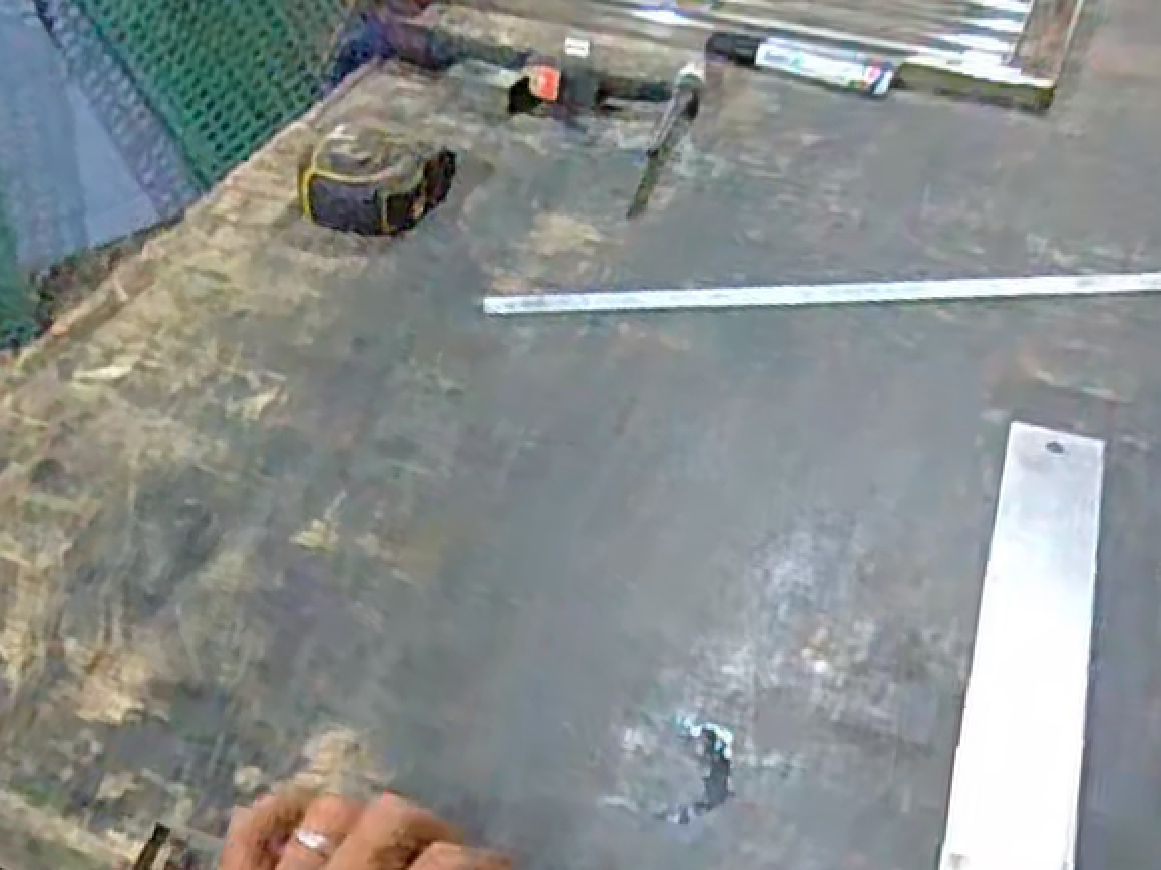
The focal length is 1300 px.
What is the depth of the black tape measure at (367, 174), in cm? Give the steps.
Edges: (296, 180), (454, 180)
Actual size ~ 9.7 cm
Size in the image = 454 - 296 = 158 px
Depth = focal length * actual size / size in the image = 1300 * 9.7 / 158 = 79.8 cm
